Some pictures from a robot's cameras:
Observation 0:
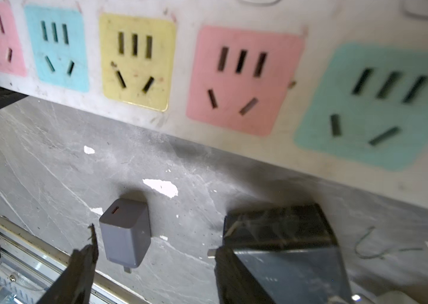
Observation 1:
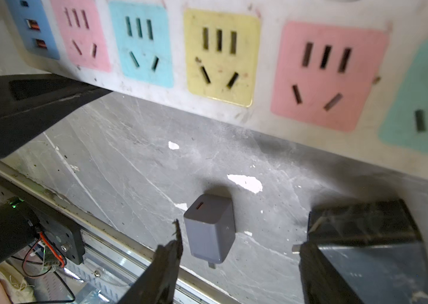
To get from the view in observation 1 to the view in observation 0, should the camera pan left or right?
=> Right
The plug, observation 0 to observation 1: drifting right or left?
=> Right
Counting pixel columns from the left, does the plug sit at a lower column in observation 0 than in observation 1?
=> Yes
